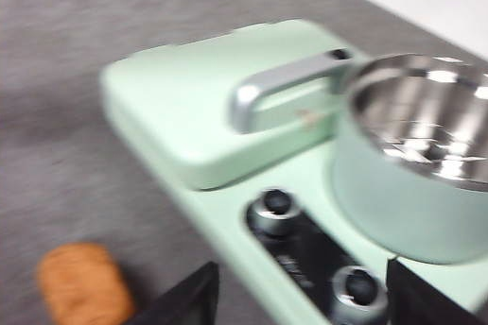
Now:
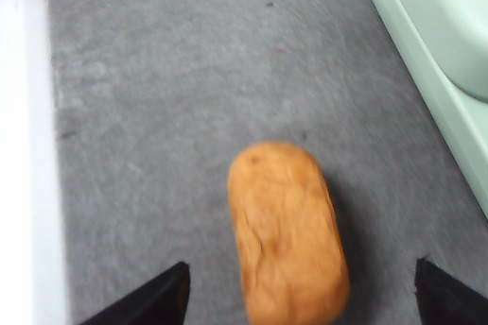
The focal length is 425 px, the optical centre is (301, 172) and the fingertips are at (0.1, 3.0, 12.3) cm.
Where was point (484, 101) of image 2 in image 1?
[206, 190]
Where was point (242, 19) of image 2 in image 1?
[35, 175]
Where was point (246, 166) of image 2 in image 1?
[49, 260]
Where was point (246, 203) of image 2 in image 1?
[52, 280]
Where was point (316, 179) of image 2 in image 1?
[103, 255]
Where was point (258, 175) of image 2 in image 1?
[59, 262]
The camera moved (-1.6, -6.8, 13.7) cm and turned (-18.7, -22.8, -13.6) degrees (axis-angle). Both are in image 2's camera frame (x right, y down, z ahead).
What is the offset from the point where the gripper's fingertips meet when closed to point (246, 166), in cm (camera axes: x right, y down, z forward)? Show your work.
In image 1: (49, 260)
Lens distortion: small
With the camera's turn undone = (49, 260) rotated by (18.7, 22.8, 13.6) degrees = (245, 82)
Disparity in y = 82 - 166 = -84 px
Pixels from centre = 82 - 172 = -90 px
Depth = (focal length · move down - pixels from centre · move ahead) / disparity = (425 · (-6.8) - (-90) · 13.7) / (-84) = (-2890 - (-1233)) / (-84) = -1657 / (-84) = 19.7 cm
Right of the camera = (x - centre x) · depth / focal length = (246 - 301) · 19.7 / 425 = -2.5 cm
Down from the camera = (y - centre y) · depth / focal length = (166 - 172) · 19.7 / 425 = -0.3 cm
From the fingertips = (right, down, depth) - fingertips = (-2.5, -0.3, 19.7) - (0.1, 3.0, 12.3) = (-2.6, -3.3, 7.4) cm
Between the fingers? no
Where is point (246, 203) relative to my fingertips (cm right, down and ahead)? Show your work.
In image 1: (52, 280)
Lens distortion: small
With the camera's turn undone = (52, 280) rotated by (18.7, 22.8, 13.6) degrees = (246, 99)
Disparity in y = 99 - 203 = -104 px
Pixels from centre = 99 - 172 = -73 px
Depth = (focal length · move down - pixels from centre · move ahead) / disparity = (425 · (-6.8) - (-73) · 13.7) / (-104) = (-2890 - (-1000.1)) / (-104) = -1889.9 / (-104) = 18.2 cm
Right of the camera = (x - centre x) · depth / focal length = (246 - 301) · 18.2 / 425 = -2.4 cm
Down from the camera = (y - centre y) · depth / focal length = (203 - 172) · 18.2 / 425 = 1.3 cm
From the fingertips = (right, down, depth) - fingertips = (-2.4, 1.3, 18.2) - (0.1, 3.0, 12.3) = (-2.5, -1.7, 5.9) cm
Between the fingers? no
